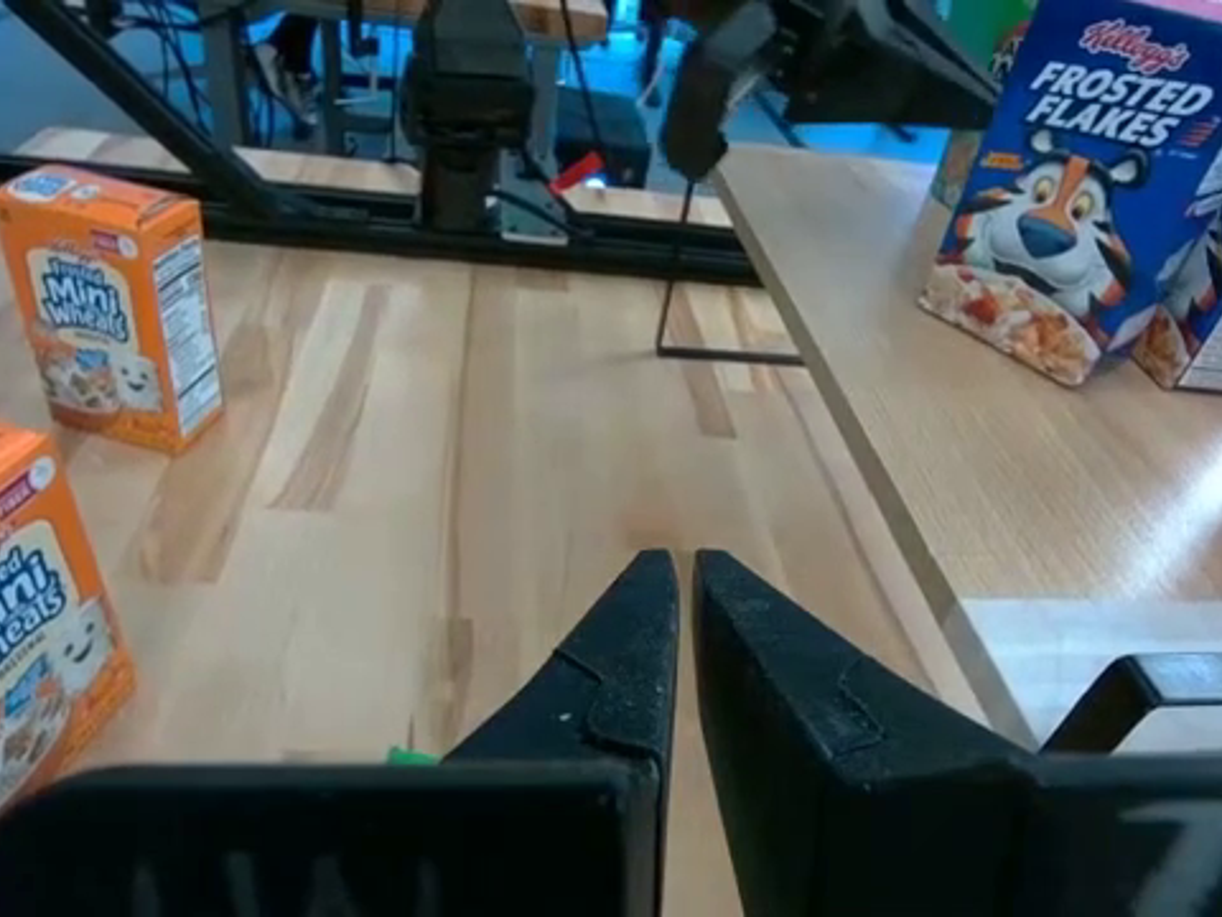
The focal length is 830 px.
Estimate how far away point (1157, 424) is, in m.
0.293
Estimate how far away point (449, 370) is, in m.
0.515
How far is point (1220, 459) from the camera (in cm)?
27.8
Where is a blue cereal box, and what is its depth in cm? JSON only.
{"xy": [1149, 85], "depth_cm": 25.5}
